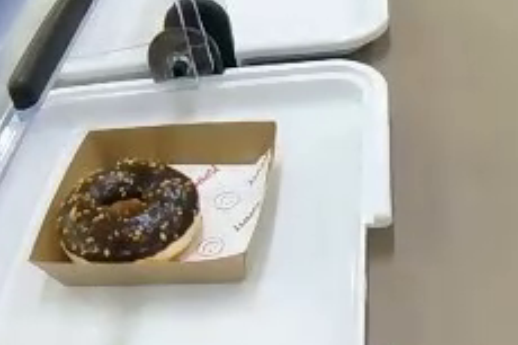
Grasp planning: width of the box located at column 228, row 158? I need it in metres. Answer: roughly 0.147 m
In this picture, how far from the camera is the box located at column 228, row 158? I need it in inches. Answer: roughly 22.4 in
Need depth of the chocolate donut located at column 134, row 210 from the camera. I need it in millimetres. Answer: roughly 507 mm
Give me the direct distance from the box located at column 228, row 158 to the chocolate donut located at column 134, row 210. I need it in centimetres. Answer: roughly 8.9 cm
